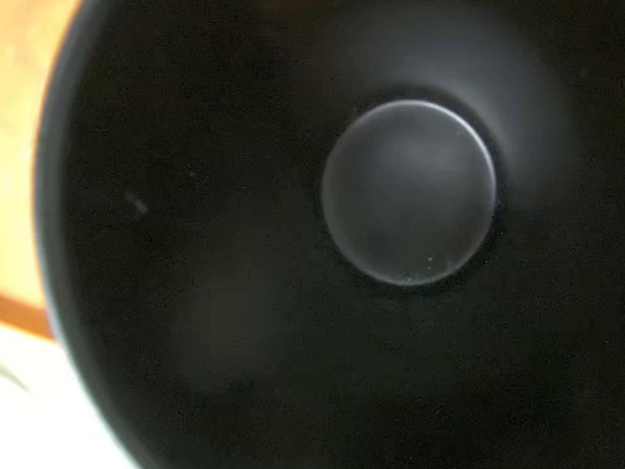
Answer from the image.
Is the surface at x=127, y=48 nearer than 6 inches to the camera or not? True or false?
True
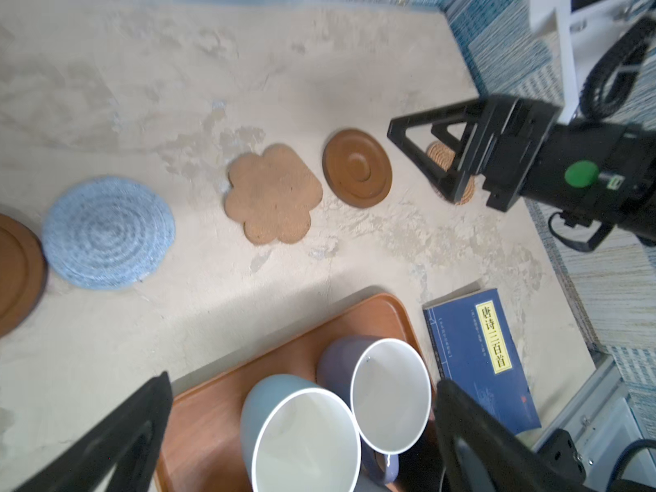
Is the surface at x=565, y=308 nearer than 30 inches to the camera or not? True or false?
True
